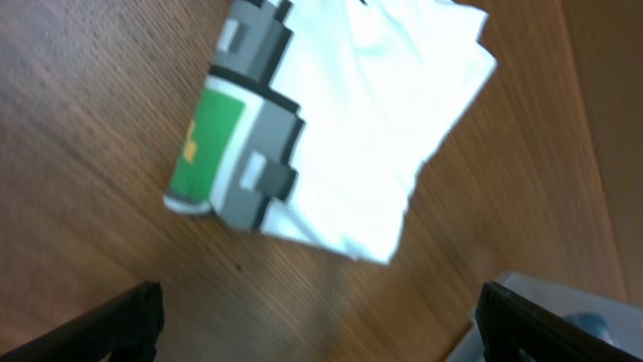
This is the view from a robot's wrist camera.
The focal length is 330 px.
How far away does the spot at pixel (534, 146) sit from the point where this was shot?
Roughly 333mm from the viewpoint.
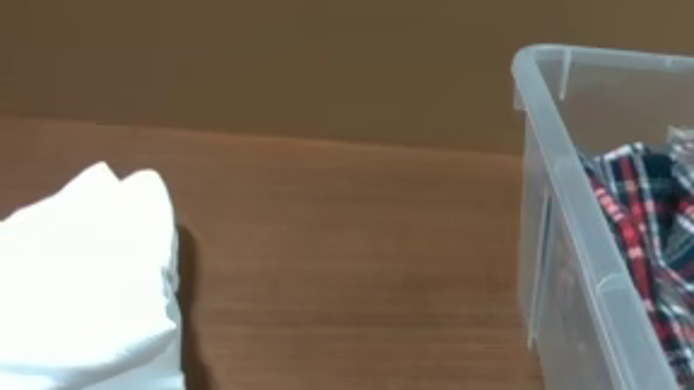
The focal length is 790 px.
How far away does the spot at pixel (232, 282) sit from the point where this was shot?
Roughly 436mm from the viewpoint.
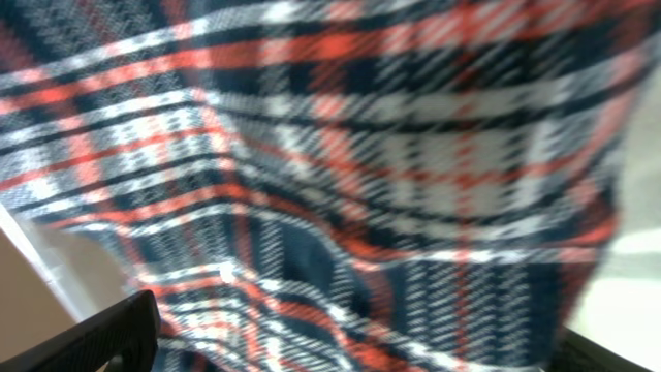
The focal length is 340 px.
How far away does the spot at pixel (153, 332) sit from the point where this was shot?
Roughly 91mm from the viewpoint.
